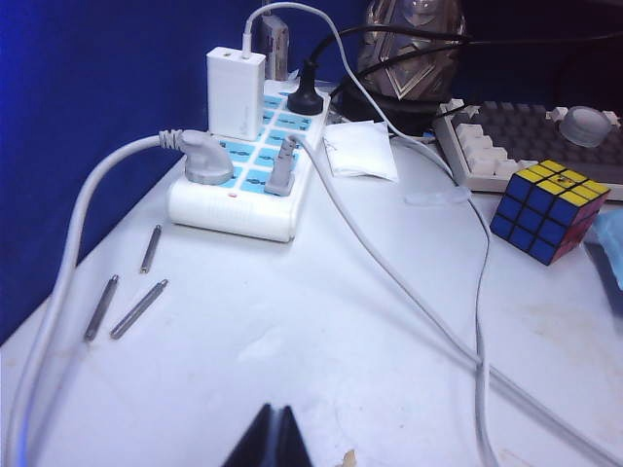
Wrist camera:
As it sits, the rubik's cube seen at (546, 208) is 5.6 centimeters tall.
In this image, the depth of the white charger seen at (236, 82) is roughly 37.0 centimeters.
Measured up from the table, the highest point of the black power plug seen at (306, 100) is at 7.6 centimeters.
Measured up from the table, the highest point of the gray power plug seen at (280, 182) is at 6.5 centimeters.
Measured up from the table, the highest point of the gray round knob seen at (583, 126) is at 6.4 centimeters.
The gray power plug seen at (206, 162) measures 3.2 centimeters across.
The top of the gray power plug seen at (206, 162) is 6.7 centimeters above the table.
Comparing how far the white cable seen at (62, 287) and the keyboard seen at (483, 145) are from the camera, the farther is the keyboard.
